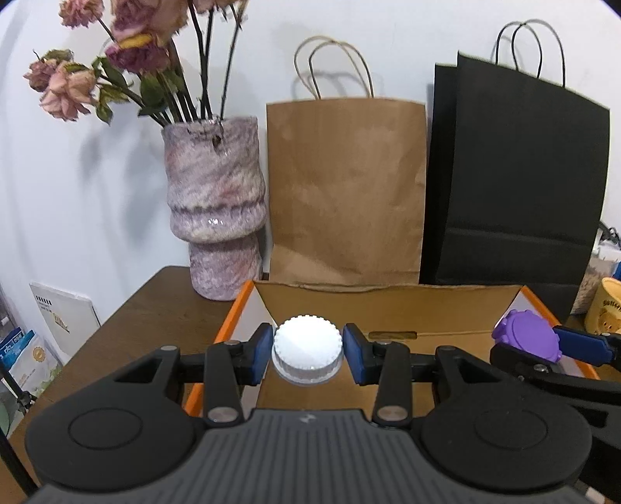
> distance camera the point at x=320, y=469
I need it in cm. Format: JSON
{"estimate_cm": 4.3}
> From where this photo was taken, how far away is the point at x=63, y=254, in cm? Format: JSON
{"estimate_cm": 58.6}
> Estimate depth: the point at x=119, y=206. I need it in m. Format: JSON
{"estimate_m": 0.493}
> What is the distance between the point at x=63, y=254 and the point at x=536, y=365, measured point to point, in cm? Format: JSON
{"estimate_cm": 92.6}
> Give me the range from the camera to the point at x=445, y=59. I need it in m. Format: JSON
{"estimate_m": 0.303}
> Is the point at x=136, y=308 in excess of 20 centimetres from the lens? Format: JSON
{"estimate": true}
